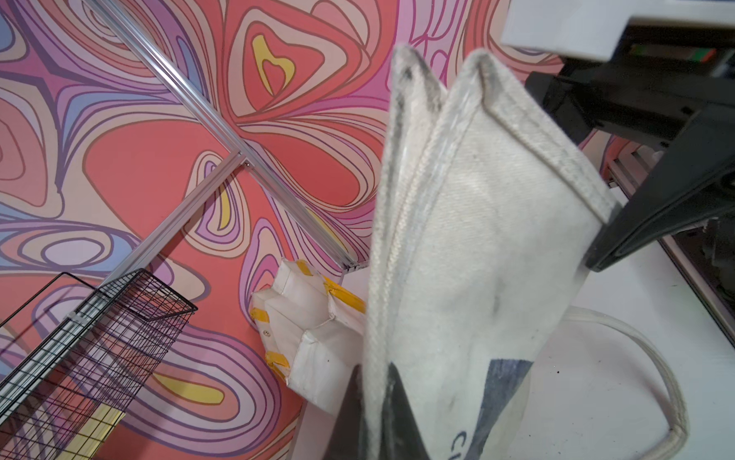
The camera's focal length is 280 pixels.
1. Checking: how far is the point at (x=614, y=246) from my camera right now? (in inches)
5.5
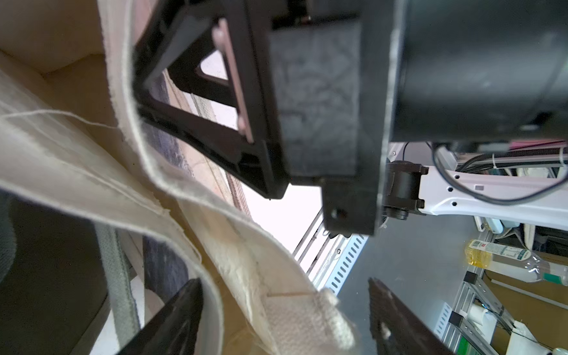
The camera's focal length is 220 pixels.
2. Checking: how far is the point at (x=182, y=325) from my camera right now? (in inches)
3.1
